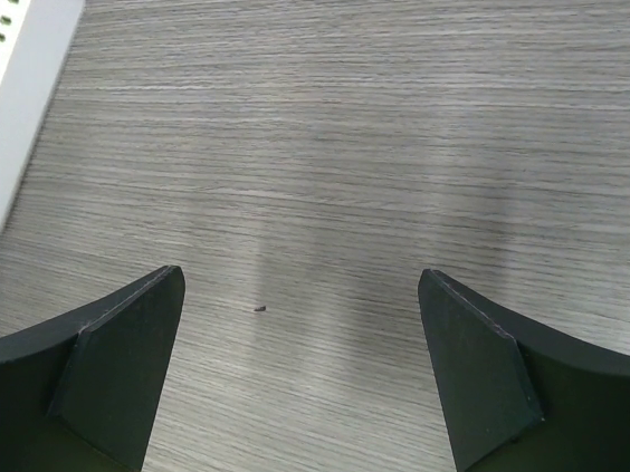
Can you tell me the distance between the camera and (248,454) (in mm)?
203

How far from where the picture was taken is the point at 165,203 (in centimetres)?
22.6

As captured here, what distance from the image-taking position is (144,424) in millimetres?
117

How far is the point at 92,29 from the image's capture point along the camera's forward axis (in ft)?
0.819

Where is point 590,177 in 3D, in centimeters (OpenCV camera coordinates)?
(10.2, -2.2, 16.2)

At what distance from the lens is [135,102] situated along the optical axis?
0.774 ft

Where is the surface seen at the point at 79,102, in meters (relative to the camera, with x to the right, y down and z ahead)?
(-0.138, -0.078, 0.250)

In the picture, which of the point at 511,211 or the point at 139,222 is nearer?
the point at 511,211

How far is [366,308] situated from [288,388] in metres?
0.052

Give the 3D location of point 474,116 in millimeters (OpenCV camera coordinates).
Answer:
(64, -48, 177)

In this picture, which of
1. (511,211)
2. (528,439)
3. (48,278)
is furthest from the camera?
(48,278)

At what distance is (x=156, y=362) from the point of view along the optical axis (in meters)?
0.126

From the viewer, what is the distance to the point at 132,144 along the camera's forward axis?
0.235 metres

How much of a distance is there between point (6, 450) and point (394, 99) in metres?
0.173

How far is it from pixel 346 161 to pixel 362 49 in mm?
51

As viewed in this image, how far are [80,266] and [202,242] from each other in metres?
0.082

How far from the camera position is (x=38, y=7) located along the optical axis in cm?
23.6

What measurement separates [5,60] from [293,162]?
0.177 meters

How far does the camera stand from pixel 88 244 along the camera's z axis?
0.794 ft

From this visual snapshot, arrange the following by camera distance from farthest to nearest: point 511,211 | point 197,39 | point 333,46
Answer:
point 197,39 > point 333,46 > point 511,211

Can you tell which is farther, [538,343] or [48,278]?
[48,278]

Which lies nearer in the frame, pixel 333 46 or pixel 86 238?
pixel 333 46

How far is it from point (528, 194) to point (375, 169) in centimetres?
6.1
